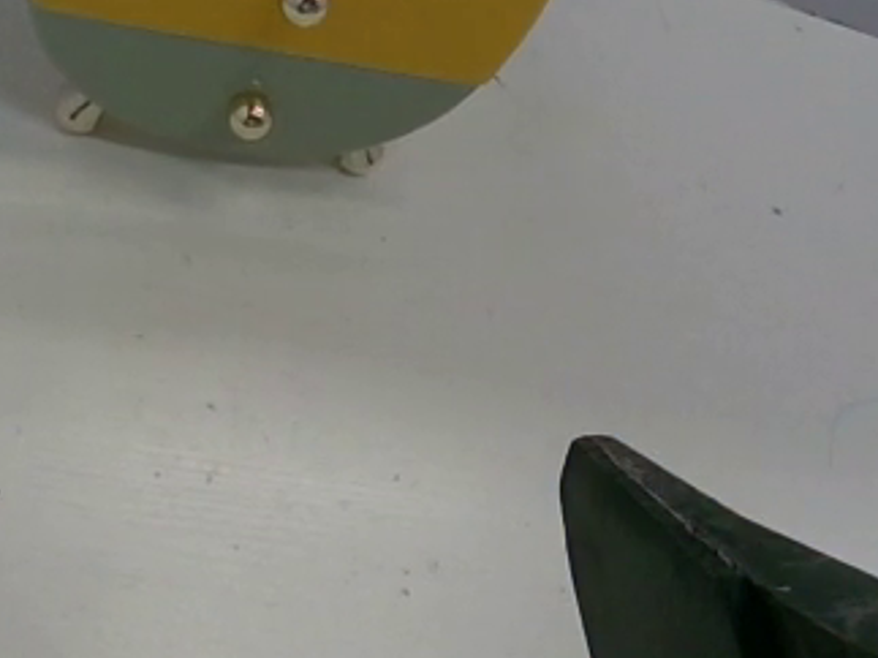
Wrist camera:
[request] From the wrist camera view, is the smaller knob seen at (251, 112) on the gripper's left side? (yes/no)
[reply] yes
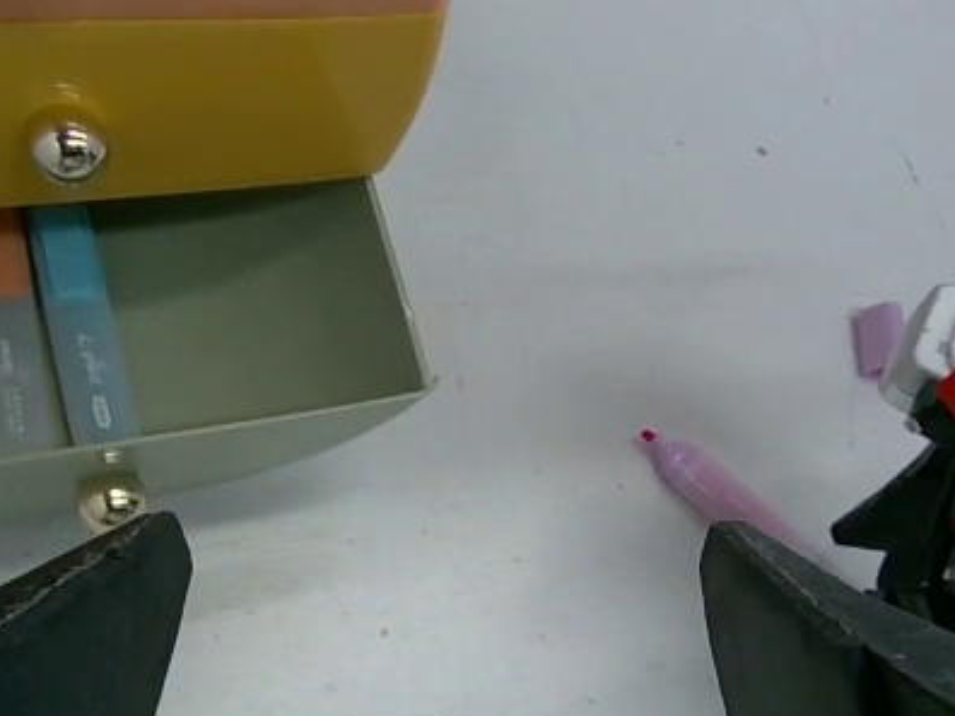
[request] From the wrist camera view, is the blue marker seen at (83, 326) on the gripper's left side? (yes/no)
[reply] yes
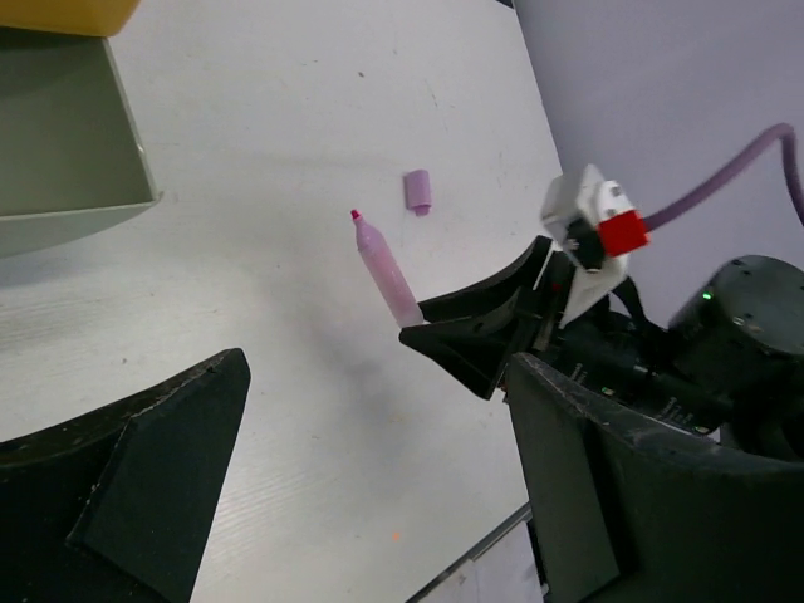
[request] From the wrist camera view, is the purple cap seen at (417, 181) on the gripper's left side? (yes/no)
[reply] no
